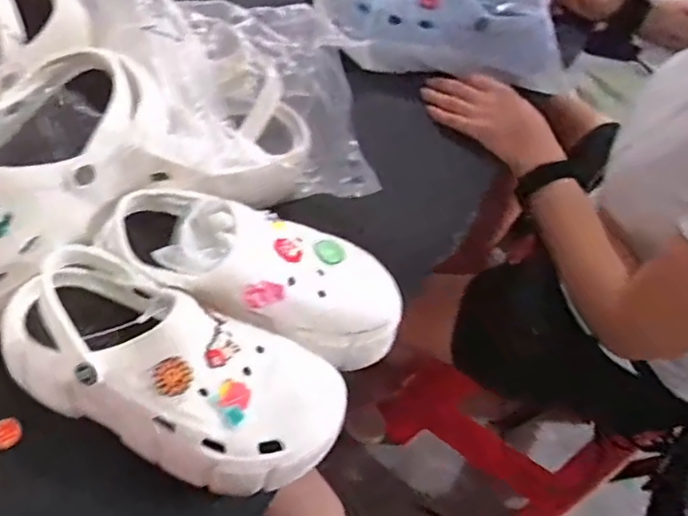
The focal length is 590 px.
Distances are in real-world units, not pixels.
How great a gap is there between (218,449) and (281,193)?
0.278 m

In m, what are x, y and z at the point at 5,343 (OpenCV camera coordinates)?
(-0.242, 0.062, 0.389)

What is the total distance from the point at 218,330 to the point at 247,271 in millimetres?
47

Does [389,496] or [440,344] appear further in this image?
[389,496]

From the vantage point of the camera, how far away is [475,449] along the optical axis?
1.246m

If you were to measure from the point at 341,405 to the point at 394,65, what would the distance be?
1.557ft

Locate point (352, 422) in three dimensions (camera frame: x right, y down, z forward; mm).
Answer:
(12, 355, 1292)

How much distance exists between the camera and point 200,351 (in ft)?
1.248

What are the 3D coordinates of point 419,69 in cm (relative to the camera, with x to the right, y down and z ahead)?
(8.9, -23.4, 74.7)

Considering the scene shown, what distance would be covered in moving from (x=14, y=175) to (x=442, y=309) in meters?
0.673

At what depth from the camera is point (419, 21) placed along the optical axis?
0.733m

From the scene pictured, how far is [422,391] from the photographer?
1.253m

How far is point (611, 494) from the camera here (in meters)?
1.288

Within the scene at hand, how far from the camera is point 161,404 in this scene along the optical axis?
368mm

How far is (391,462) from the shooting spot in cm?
127.6

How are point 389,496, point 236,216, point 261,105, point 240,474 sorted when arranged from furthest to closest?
point 389,496, point 261,105, point 236,216, point 240,474

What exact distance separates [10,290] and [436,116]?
50.7cm

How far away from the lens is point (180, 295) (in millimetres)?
383

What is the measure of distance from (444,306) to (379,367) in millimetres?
392

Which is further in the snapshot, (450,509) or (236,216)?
(450,509)

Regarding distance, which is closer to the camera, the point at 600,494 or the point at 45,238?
the point at 45,238

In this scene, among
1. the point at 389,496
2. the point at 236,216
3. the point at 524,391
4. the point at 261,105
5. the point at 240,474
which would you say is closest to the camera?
the point at 240,474

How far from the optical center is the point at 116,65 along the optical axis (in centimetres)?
39.5
